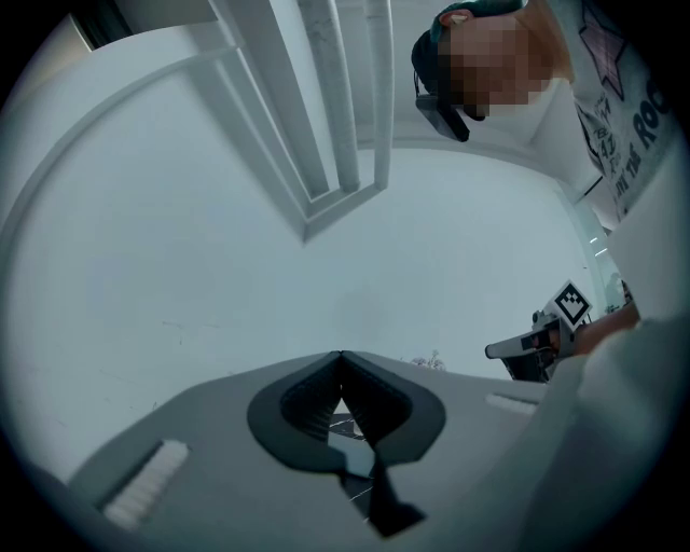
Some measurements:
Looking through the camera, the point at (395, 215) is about 93.2 centimeters away.
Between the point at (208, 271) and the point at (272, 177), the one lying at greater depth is the point at (272, 177).
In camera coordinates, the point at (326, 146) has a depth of 87.6 centimeters.
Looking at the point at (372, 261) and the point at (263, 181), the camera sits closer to the point at (263, 181).
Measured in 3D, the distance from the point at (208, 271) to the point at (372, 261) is 71.4 centimeters.
